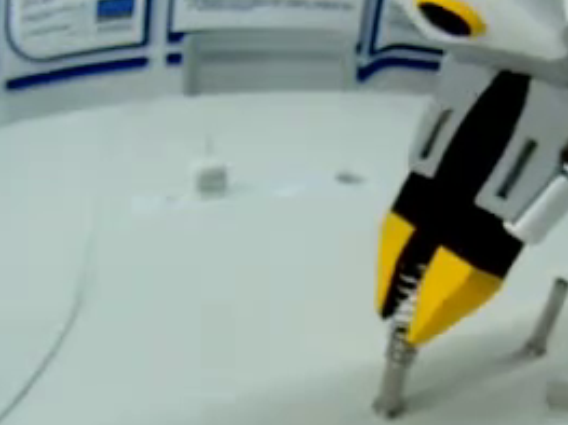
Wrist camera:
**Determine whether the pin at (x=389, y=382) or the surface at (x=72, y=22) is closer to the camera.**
Comparing the pin at (x=389, y=382) with the surface at (x=72, y=22), the nearer to the camera is the pin at (x=389, y=382).

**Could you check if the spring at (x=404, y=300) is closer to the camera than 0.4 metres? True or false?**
True

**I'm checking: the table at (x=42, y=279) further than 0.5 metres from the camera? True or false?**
False

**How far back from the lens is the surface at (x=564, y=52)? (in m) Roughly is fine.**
The surface at (x=564, y=52) has a depth from the camera of 0.13 metres.

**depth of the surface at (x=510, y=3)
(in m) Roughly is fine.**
The distance from the camera to the surface at (x=510, y=3) is 0.12 metres.

